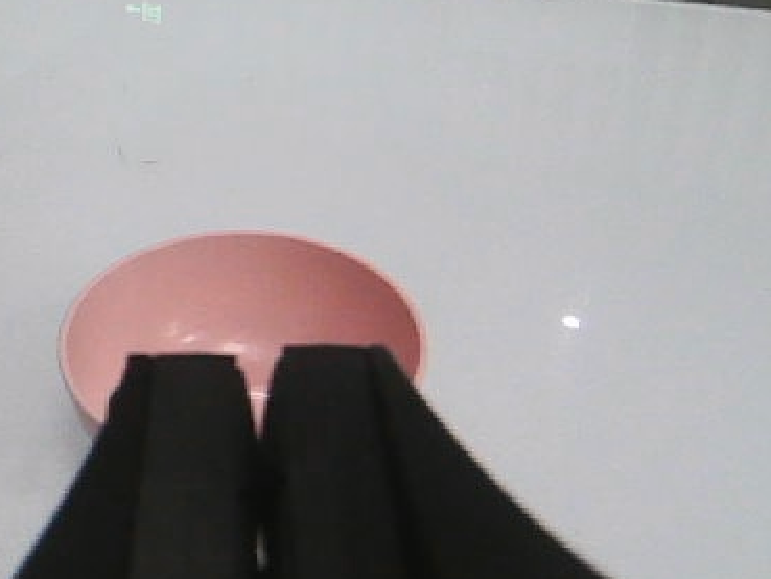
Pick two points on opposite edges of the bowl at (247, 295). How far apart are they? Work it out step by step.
Physical size ~ 13.5 cm
Edges: (61, 331), (418, 322)
Size in the image = sqrt((418 - 61)**2 + (331 - 322)**2) = 357 px
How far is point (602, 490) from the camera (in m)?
0.391
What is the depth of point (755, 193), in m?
0.587
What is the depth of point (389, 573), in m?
0.085
